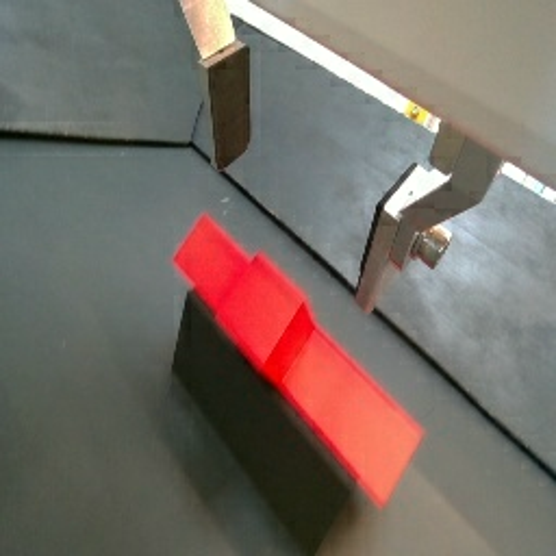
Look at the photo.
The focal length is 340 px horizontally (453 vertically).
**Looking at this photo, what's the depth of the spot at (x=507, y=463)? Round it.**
29cm

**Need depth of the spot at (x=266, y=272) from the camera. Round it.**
16cm

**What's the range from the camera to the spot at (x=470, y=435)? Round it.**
30cm

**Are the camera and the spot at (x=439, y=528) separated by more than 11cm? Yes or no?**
yes

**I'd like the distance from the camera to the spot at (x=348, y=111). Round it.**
47cm

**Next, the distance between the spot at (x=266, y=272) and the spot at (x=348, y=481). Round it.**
8cm

